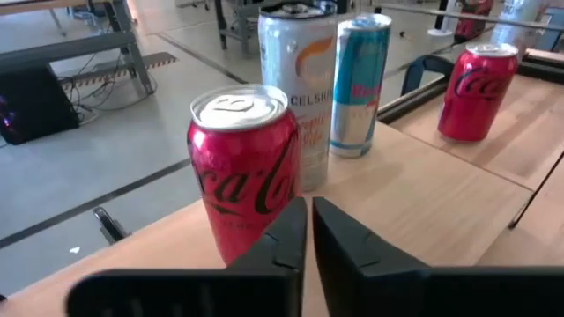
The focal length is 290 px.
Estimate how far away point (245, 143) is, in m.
0.138
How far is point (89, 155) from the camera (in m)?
1.984
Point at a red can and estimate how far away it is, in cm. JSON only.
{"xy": [247, 167], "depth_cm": 14.2}
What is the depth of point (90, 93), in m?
2.723
